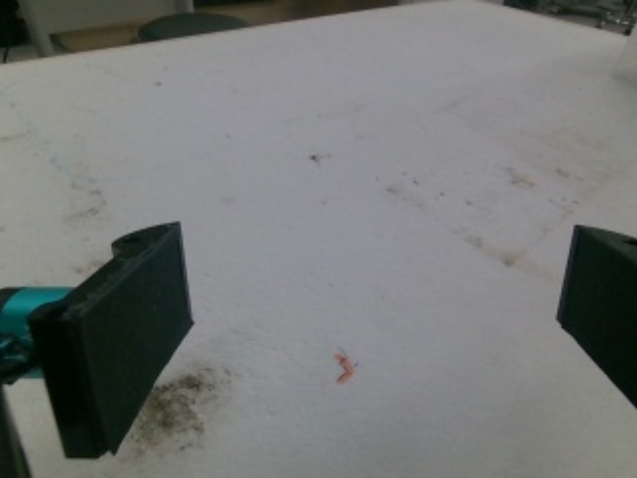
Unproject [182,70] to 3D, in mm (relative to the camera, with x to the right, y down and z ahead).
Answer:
(-109, -135, 350)

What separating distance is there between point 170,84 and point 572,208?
28.4cm

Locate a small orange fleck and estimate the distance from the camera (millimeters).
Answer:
(345, 365), 144 millimeters

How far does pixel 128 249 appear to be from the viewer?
8.3cm

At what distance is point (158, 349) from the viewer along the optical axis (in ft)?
0.275

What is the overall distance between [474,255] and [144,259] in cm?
14.8

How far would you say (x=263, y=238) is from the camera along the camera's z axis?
0.193m

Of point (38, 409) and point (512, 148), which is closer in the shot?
point (38, 409)

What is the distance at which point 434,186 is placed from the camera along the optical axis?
23.2cm

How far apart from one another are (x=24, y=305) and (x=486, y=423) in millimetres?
123

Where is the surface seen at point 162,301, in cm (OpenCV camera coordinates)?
(-3.0, 1.2, 8.5)

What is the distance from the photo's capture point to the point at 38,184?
219mm

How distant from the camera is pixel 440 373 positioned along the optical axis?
0.142 metres

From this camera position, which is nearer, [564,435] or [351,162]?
[564,435]

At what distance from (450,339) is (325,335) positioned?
0.045m

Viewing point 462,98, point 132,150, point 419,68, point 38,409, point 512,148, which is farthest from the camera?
point 419,68

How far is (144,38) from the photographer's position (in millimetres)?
1112

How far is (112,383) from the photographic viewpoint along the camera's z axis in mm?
69
